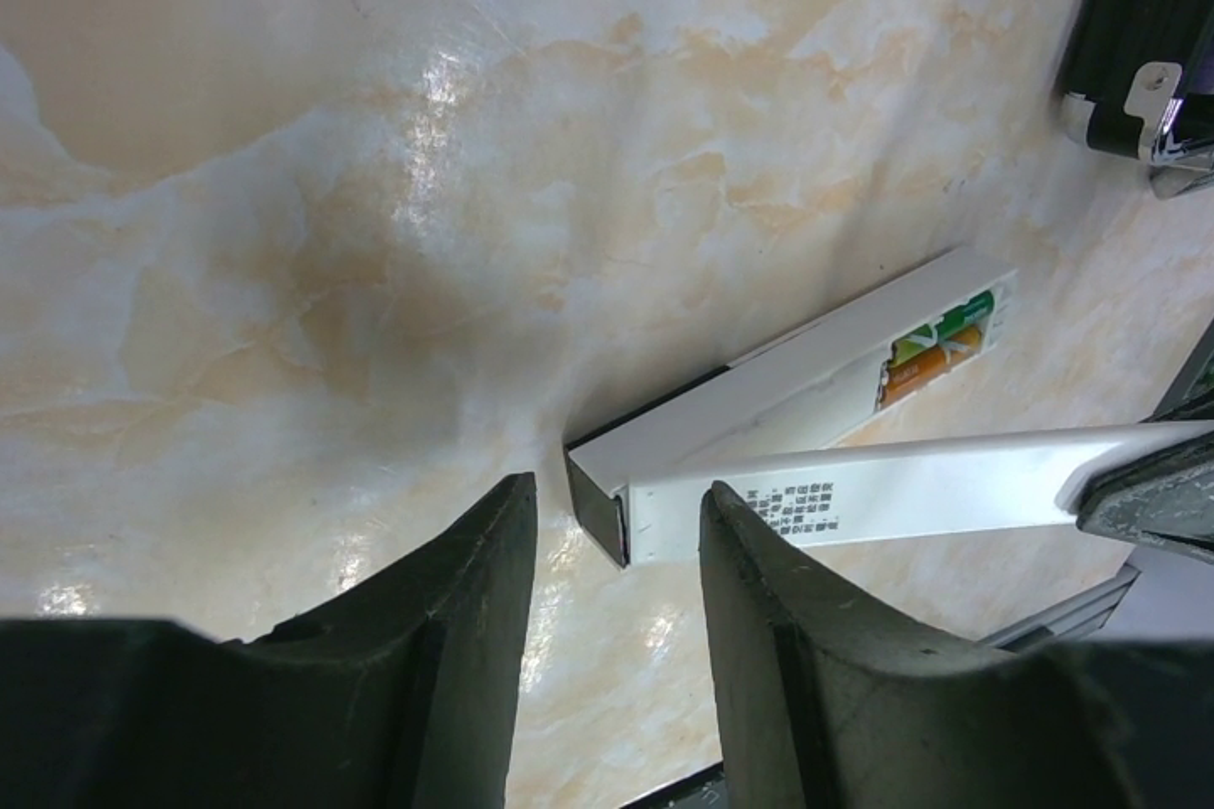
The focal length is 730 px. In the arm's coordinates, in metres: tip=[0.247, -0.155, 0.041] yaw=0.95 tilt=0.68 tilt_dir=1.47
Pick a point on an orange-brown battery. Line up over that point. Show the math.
Orange-brown battery: at (960, 346)
Spot straight below the gripper: (536, 430)
Offset right in the picture ≈ 0.137 m
Offset up in the picture ≈ -0.008 m, after correcting for the viewing angle (in raw pixels, the point is above the landing spot)
Picture right, in the arm's axes = (cos(yaw), sin(yaw)) = (cos(0.95), sin(0.95)) = (0.582, 0.813)
Picture up, in the arm's axes = (-sin(yaw), cos(yaw)) = (-0.813, 0.582)
Move = offset right × picture right + offset up × picture up = 0.137 × (0.582, 0.813) + (-0.008) × (-0.813, 0.582) = (0.086, 0.107) m
Goal = tip + move = (0.247, -0.155) + (0.086, 0.107) = (0.333, -0.048) m
Length of the move = √(0.086² + 0.107²) = 0.137 m
Lined up already (within 0.02 m)? 0.137 ≥ 0.02, so no
